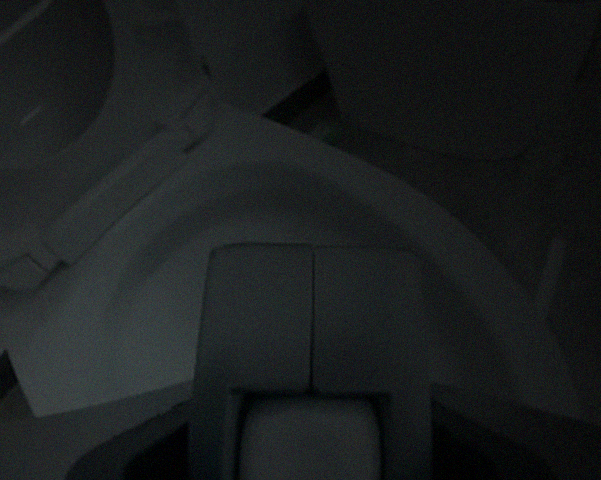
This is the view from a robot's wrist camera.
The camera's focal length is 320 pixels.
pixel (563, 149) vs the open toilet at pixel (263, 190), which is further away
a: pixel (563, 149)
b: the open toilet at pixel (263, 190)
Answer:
a
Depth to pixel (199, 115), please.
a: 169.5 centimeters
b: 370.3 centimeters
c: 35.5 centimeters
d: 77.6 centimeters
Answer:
c
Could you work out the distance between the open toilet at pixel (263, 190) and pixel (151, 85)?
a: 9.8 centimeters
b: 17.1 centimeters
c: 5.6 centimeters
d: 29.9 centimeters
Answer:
b
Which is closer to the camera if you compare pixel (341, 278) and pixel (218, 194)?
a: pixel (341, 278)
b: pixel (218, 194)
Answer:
a
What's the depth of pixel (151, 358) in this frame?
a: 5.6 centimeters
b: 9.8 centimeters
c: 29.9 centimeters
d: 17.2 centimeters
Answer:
c
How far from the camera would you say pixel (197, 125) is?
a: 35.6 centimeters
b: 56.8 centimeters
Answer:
a
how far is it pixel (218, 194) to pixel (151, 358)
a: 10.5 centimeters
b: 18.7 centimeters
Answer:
b
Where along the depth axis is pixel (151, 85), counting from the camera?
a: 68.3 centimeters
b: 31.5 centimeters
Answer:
b
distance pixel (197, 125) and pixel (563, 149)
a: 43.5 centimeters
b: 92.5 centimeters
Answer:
b
